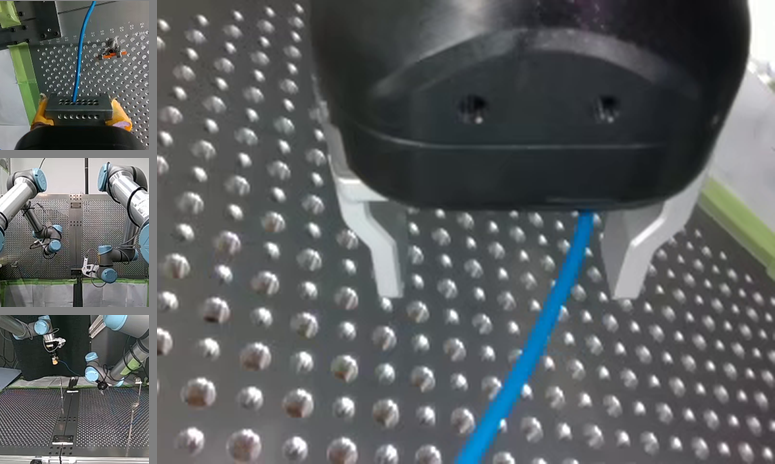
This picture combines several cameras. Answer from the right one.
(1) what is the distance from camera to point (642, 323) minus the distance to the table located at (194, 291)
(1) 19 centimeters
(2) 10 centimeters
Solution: (2) 10 centimeters
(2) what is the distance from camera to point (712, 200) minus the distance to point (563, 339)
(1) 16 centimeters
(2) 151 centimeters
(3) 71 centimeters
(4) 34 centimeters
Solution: (1) 16 centimeters
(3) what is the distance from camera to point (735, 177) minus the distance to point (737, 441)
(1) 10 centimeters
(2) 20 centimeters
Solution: (2) 20 centimeters
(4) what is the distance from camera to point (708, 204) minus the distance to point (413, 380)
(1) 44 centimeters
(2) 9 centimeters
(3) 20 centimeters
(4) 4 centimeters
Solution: (3) 20 centimeters
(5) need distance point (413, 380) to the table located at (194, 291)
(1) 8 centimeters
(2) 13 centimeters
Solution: (1) 8 centimeters
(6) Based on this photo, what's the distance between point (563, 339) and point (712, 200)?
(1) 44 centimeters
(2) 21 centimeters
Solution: (2) 21 centimeters
